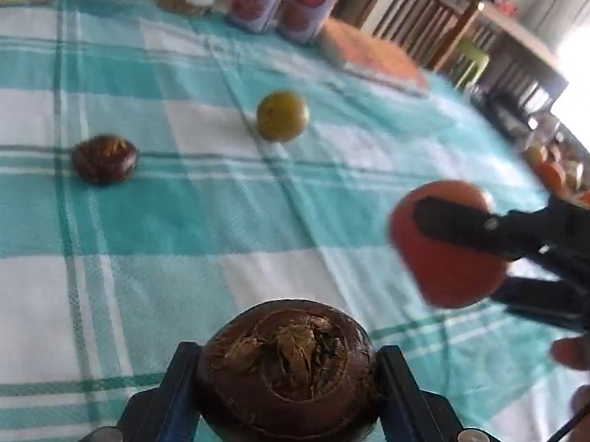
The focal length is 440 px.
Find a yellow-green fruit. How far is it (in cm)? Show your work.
Position in the image: (282, 112)
Endpoints: (256, 116), (308, 116)
Size in the image = 308 - 256 = 52 px
Actual size ≈ 4.8 cm
Depth = focal length * actual size / size in the image = 440 * 4.8 / 52 = 40.6 cm
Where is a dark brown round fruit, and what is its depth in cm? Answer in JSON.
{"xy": [286, 379], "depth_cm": 9.8}
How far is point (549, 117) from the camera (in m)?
1.212
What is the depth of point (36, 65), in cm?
33.1
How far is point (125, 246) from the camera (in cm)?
25.9
